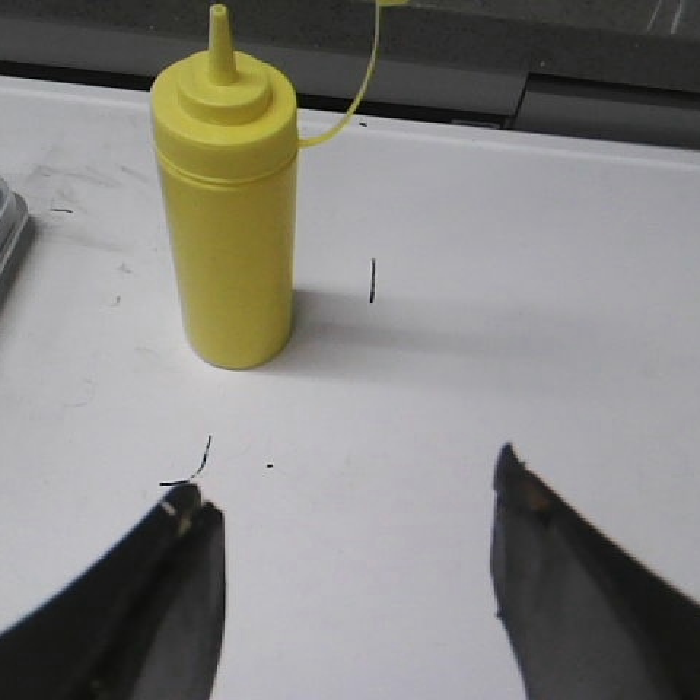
A person stands in front of the camera, facing it. Which of their hands, right or left, is farther from the bottle @ <225, 127>?
=> left
Sweeping sideways from the photo's centre, which direction gets you to the bottle @ <225, 127> before you hit the edge, left or right?
=> left
